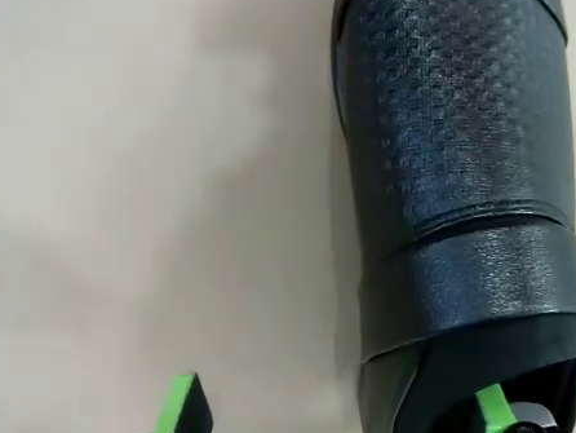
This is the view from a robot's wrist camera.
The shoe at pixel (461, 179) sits 0.109 m from the camera.
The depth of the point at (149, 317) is 0.190 m.
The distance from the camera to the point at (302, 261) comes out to 0.187 m.
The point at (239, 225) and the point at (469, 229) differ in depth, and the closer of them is the point at (469, 229).
